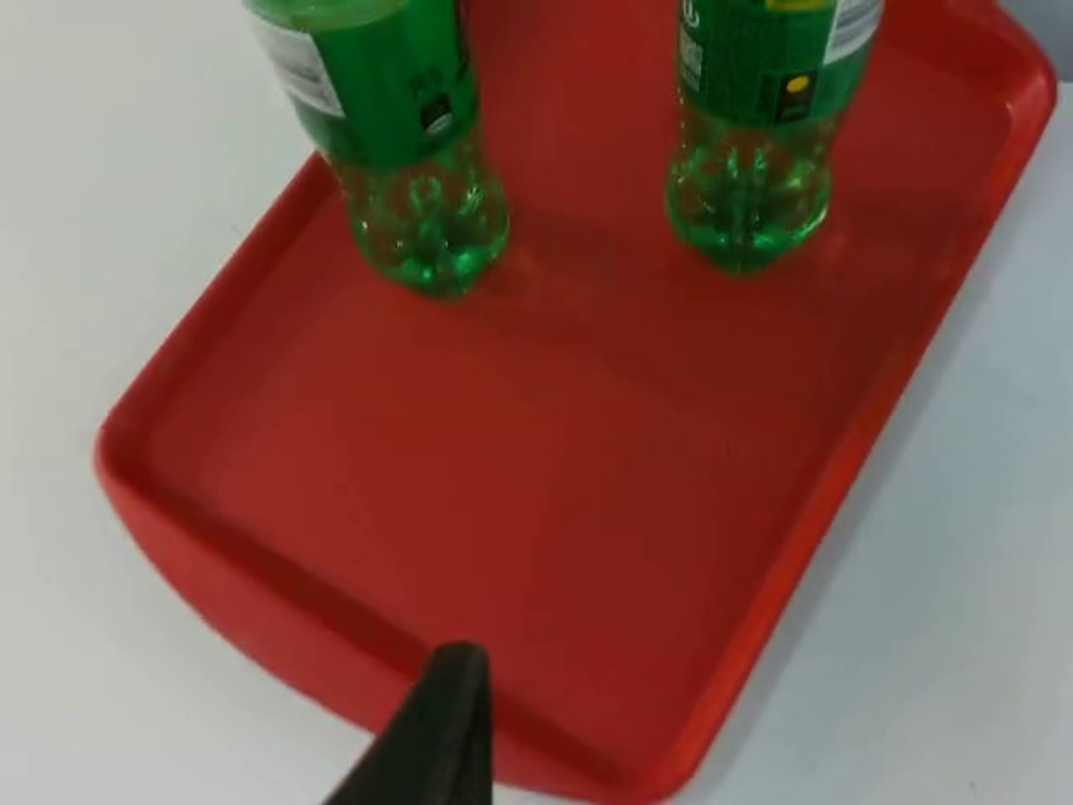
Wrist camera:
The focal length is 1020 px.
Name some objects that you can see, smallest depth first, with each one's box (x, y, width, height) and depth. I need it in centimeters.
green plastic bottle: [246, 0, 264, 295]; 29.5 cm
green plastic bottle: [666, 0, 218, 273]; 30.5 cm
red plastic tray: [99, 0, 957, 802]; 38.5 cm

